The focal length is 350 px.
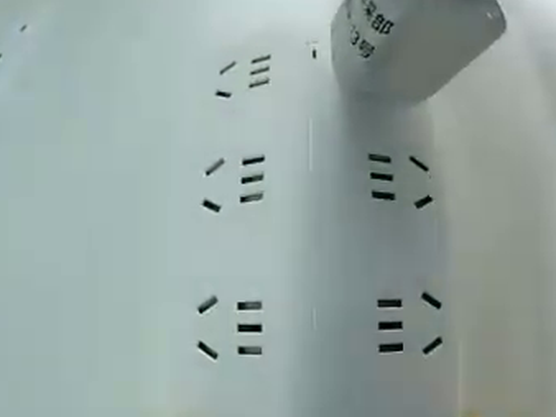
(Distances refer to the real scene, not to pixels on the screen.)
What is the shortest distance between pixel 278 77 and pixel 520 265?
12.2 cm

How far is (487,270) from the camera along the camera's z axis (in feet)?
0.396

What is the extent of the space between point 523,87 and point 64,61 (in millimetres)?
286

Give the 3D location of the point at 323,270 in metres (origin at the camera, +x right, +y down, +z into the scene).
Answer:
(0.013, 0.017, 0.096)

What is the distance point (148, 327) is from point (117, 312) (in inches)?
0.68

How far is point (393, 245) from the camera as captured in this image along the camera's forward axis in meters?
0.098

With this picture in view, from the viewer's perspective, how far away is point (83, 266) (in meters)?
0.141

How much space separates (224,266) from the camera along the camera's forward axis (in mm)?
103

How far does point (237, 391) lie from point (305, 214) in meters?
0.056

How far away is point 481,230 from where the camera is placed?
0.414 feet

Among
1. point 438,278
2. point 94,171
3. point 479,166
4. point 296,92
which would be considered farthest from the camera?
point 94,171

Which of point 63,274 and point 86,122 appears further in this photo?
point 86,122

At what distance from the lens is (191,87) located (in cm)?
16.5

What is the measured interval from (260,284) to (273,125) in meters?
0.052

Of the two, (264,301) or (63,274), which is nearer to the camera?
(264,301)

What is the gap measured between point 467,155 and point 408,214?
2.49 inches

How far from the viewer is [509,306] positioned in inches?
4.50

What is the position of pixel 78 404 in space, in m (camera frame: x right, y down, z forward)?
(-0.094, 0.082, 0.120)

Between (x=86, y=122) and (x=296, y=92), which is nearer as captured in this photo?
(x=296, y=92)

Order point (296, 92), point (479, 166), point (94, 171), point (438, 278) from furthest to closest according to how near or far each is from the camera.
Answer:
1. point (94, 171)
2. point (479, 166)
3. point (296, 92)
4. point (438, 278)

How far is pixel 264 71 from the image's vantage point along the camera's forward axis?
0.123 meters

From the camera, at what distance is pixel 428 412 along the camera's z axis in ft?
0.270

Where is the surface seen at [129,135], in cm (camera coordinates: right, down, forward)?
(-7.4, -3.9, 16.2)
